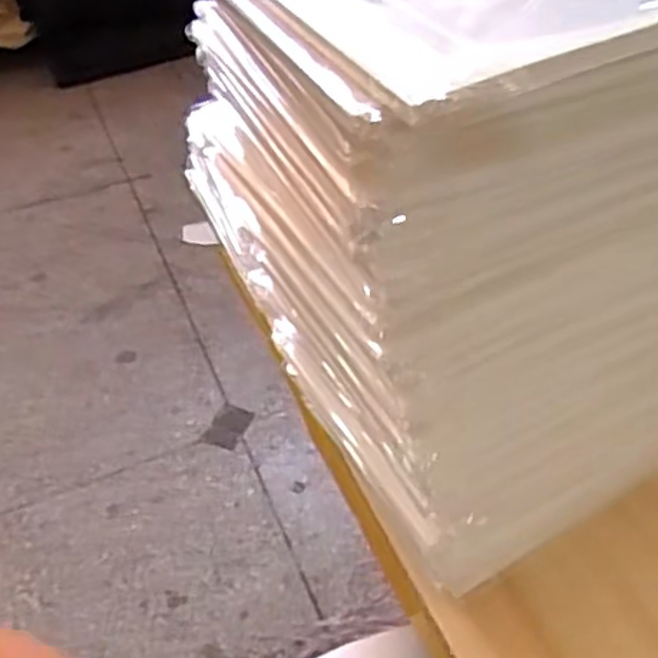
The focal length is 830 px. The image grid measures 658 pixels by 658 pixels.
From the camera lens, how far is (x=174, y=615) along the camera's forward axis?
140.8 cm

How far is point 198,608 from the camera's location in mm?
1412

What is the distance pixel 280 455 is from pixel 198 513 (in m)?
0.191

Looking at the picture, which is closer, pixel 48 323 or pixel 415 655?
pixel 415 655

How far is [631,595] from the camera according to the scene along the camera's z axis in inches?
20.68

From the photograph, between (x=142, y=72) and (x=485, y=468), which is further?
(x=142, y=72)

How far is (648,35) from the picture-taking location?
0.284 metres

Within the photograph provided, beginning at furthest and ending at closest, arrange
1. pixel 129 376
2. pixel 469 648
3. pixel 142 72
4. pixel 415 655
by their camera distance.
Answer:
pixel 142 72
pixel 129 376
pixel 415 655
pixel 469 648

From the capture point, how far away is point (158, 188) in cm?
226.6

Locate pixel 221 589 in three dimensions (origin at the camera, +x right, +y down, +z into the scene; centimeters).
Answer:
(-17.6, 43.5, 142.7)

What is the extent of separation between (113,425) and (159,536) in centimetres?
29.9

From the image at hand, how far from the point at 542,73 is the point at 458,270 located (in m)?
0.101

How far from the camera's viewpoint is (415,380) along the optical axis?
39.0 centimetres

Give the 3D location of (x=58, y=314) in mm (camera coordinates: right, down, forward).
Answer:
(-602, -34, 1939)

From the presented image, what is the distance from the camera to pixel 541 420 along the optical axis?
0.458 meters

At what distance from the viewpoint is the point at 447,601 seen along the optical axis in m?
0.524

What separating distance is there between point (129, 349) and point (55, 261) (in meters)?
0.361

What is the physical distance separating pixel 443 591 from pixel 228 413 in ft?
3.989

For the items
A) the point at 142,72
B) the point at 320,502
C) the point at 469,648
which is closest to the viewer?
the point at 469,648

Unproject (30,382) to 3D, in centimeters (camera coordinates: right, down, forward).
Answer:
(-62.4, 11.0, 183.6)

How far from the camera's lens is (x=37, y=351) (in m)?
1.906

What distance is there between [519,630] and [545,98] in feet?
1.131
